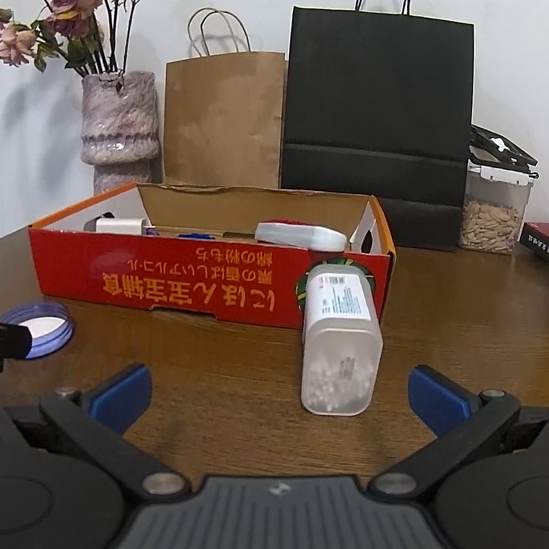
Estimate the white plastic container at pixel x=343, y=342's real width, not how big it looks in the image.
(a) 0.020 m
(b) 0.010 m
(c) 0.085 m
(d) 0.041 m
(d)
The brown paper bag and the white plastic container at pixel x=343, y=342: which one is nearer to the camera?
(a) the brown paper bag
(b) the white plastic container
(b)
